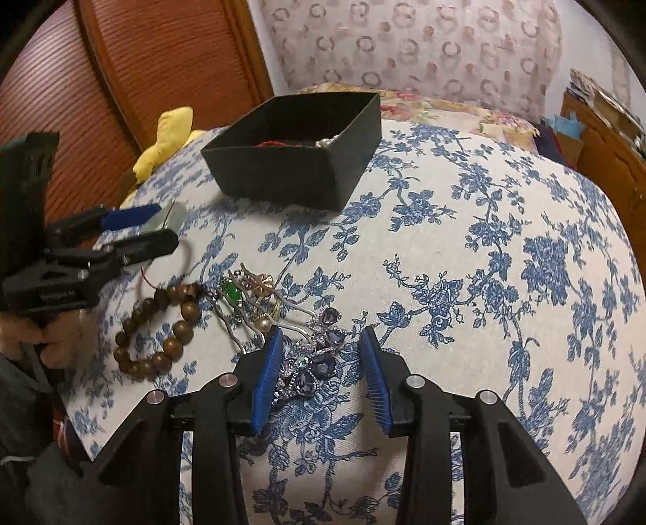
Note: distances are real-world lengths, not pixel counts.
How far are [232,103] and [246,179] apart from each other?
3.646ft

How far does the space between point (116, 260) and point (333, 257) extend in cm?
13.8

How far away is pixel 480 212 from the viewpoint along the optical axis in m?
0.162

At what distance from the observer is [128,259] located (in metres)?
0.115

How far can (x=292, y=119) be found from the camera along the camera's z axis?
25.0 centimetres

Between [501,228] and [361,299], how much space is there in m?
0.123

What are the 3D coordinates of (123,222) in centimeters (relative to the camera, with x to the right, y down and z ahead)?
(-17.5, -4.4, 16.6)

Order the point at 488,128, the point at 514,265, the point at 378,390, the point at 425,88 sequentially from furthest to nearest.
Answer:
the point at 425,88, the point at 488,128, the point at 514,265, the point at 378,390

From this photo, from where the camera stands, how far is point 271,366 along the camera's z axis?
9.0cm

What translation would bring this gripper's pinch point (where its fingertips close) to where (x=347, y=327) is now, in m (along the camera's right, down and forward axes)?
(0.013, -0.006, 0.005)

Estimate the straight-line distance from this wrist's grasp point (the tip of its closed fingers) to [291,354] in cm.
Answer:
2.0

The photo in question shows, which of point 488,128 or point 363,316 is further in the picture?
point 488,128

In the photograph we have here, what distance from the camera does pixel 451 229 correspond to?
0.158 metres

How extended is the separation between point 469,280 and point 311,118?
0.232 m

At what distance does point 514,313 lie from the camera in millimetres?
116

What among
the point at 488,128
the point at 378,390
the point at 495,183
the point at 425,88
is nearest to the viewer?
the point at 378,390

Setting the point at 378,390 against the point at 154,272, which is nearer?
the point at 378,390

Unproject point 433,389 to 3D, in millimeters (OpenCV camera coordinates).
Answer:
(37, 38, 69)

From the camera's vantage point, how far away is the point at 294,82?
1753 mm

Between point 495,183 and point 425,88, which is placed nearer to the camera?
point 495,183

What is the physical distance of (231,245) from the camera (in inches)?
7.38

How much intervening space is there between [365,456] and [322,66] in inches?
90.96

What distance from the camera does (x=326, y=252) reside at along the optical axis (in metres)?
0.166

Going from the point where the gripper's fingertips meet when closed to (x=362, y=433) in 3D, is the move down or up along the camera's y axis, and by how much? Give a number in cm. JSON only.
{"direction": "down", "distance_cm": 4.2}

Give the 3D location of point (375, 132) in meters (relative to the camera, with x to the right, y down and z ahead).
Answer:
(0.052, -0.135, 0.209)

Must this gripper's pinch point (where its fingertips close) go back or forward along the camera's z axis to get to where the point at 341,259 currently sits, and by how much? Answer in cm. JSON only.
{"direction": "forward", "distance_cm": 3.1}

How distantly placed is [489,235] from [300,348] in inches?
5.88
